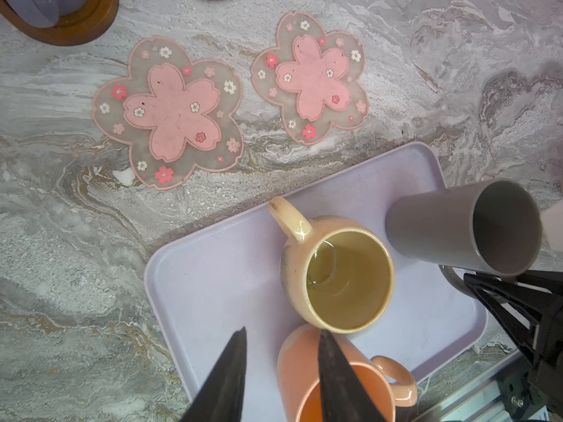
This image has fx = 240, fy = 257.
<question>What advance is still needed to bring the fingertips level with the dark brown coaster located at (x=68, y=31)? Tell me briefly.</question>
<answer>222 mm along the approach axis.</answer>
<question>Which vertical adjustment, up or down in the camera picture, aims the jaws straight at the dark brown coaster? Tell me briefly.</question>
<answer>Up, in the camera frame.</answer>
<question>Looking at this frame, how far are the fingertips from the tall dark grey mug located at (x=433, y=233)? Tell me briefly.</question>
<answer>Roughly 208 mm.</answer>
<question>how much to nudge the hand left or right for the dark brown coaster
Tell me briefly.</question>
<answer>Maybe 207 mm left.</answer>
